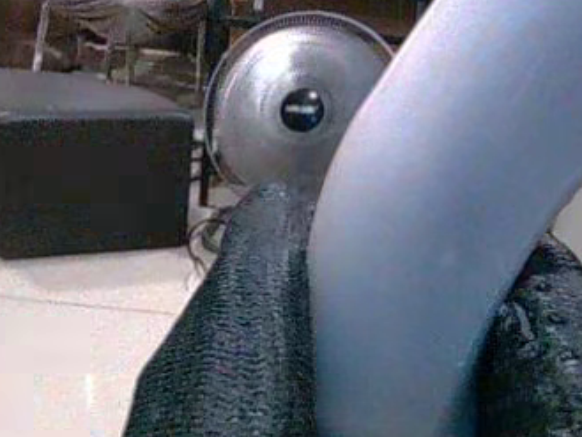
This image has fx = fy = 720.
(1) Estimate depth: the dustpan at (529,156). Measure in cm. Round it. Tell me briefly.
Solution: The estimated depth of the dustpan at (529,156) from the camera is 6cm.
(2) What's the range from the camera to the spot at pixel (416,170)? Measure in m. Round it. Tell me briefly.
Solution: The estimated depth of the spot at pixel (416,170) from the camera is 0.07m.
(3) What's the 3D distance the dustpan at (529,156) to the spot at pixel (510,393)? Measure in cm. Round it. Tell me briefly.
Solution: From the dustpan at (529,156) to the spot at pixel (510,393) it is 2cm.
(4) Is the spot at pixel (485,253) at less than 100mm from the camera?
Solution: yep
